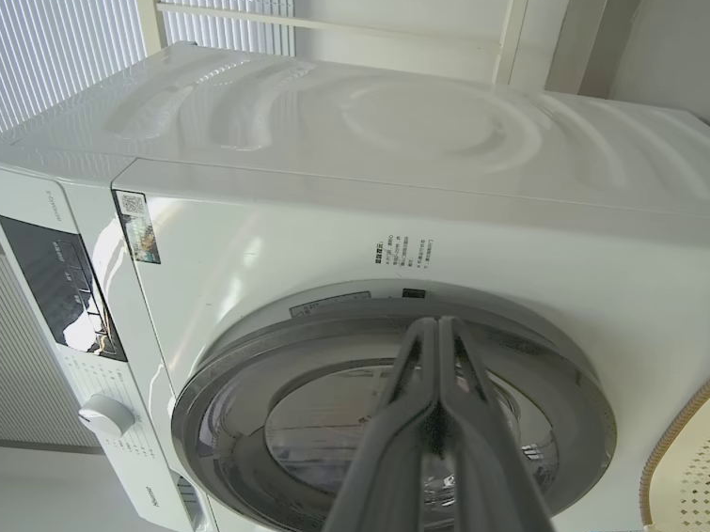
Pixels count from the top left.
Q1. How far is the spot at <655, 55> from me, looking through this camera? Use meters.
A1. 0.782 m.

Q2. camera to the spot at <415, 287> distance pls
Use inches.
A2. 16.2 in.

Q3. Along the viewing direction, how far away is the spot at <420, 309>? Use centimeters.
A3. 37.8 cm.

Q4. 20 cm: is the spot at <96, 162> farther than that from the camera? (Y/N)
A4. Y.

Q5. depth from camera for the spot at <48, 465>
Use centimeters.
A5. 195.4 cm.

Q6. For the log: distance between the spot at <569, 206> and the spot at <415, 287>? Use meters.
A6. 0.156 m.

